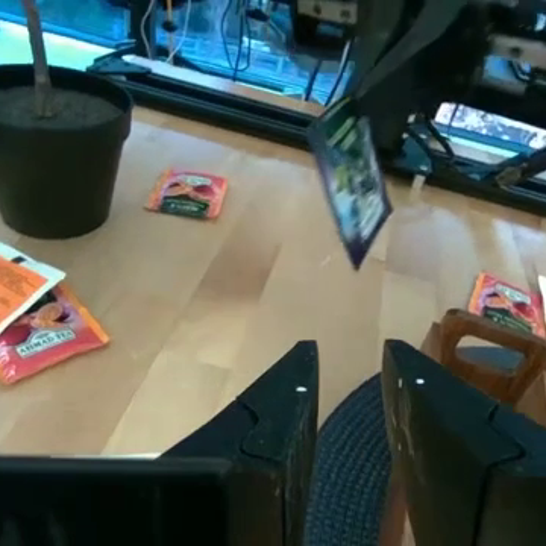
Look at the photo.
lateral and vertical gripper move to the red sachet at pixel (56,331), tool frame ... left 161 millimeters, then down 80 millimeters
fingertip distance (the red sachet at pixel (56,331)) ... 252 millimeters
